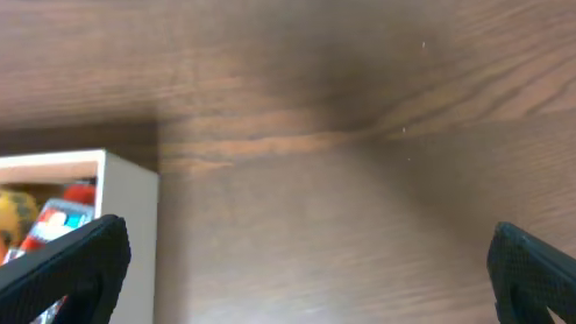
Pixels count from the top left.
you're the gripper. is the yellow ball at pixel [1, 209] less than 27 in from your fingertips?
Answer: Yes.
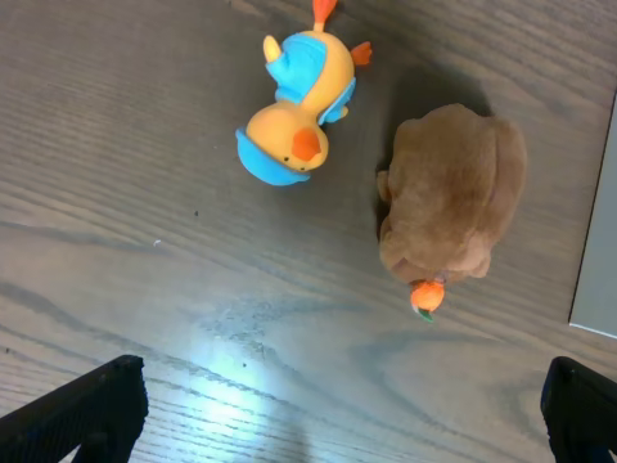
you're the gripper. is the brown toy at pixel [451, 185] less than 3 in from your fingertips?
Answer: No.
